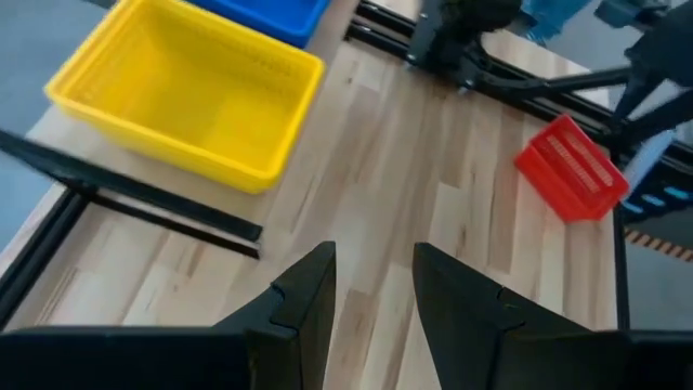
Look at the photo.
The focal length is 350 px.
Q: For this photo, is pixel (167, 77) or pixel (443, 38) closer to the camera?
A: Pixel (167, 77).
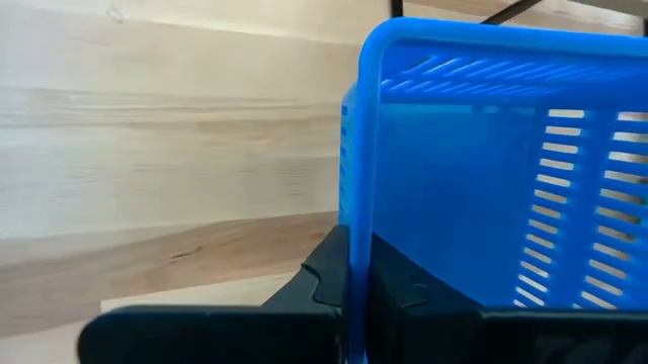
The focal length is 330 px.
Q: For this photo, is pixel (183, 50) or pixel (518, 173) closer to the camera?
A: Pixel (518, 173).
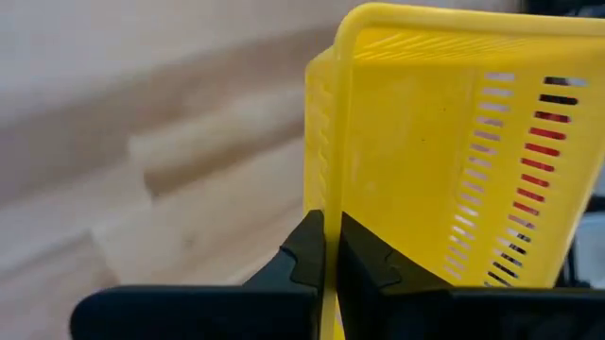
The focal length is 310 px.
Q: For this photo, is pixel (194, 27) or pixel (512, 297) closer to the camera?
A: Pixel (512, 297).
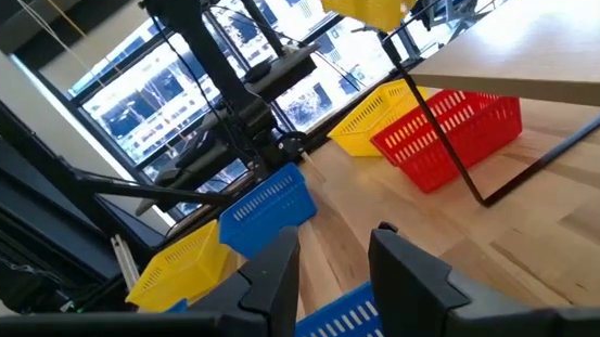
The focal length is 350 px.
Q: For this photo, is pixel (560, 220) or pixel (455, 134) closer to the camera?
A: Pixel (560, 220).
